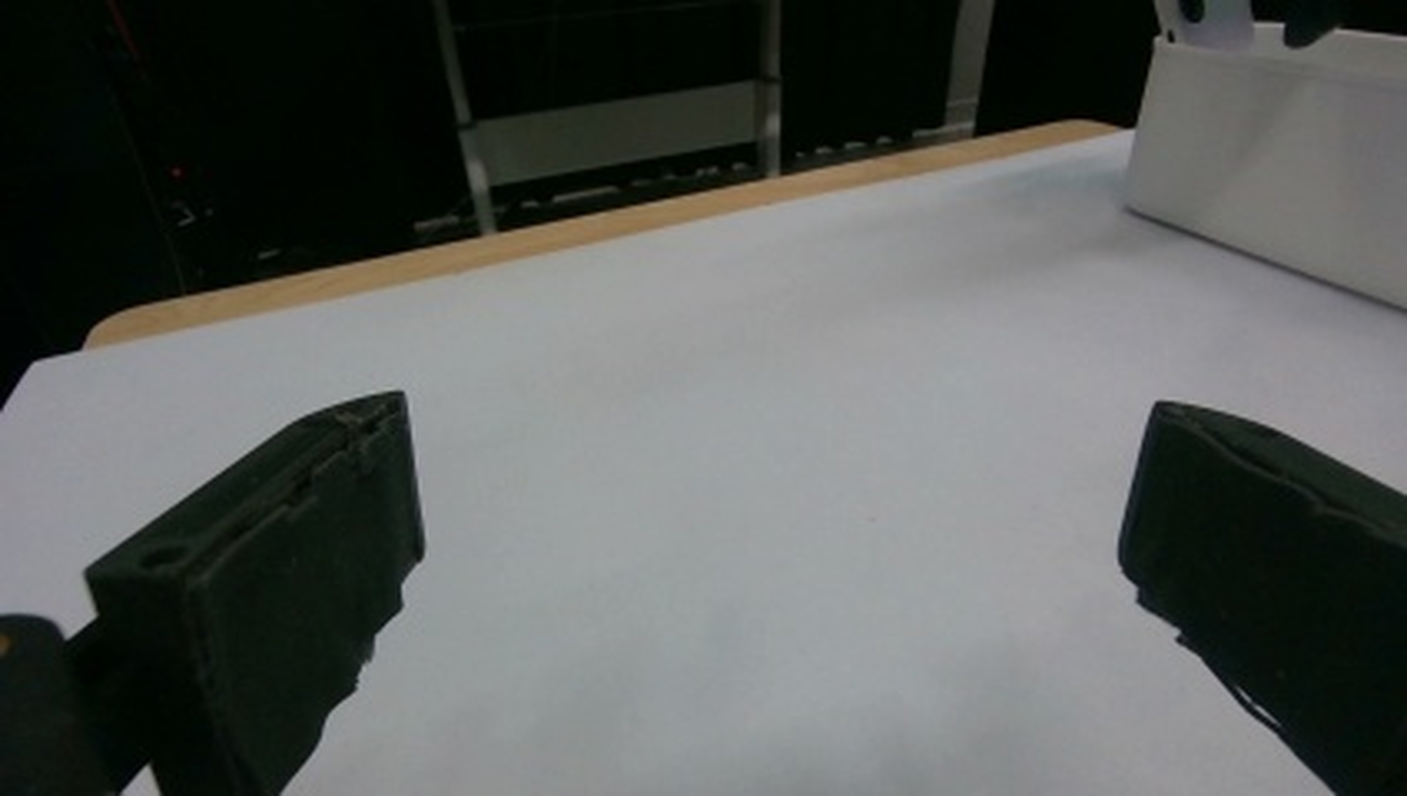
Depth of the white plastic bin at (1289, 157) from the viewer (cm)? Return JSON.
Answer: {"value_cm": 35}
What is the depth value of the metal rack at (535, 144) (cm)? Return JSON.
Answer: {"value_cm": 169}
